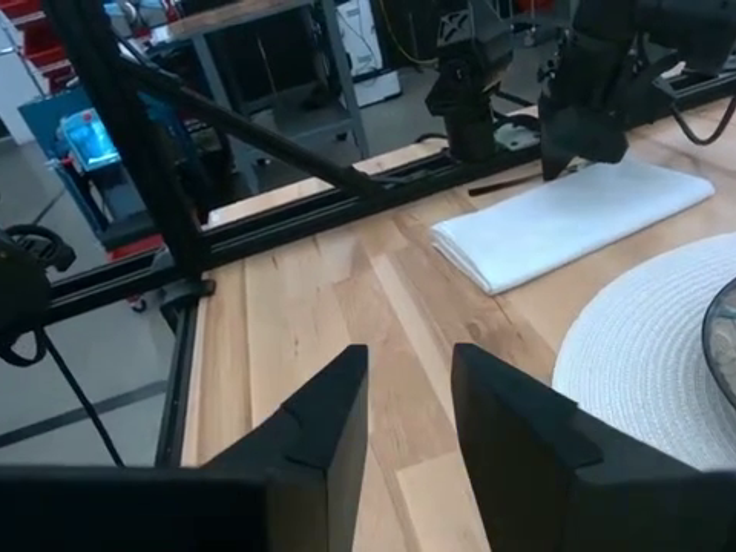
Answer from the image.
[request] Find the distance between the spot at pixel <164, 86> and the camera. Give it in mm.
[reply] 476
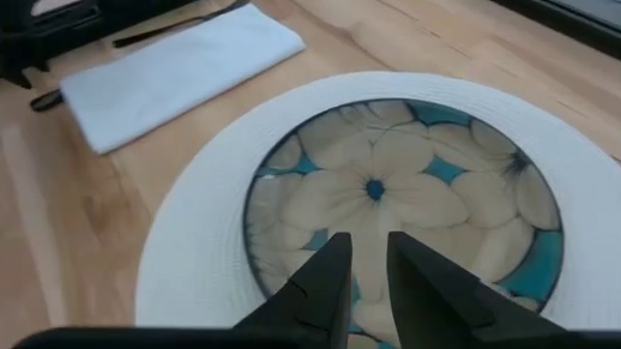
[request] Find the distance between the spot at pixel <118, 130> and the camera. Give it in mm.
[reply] 372
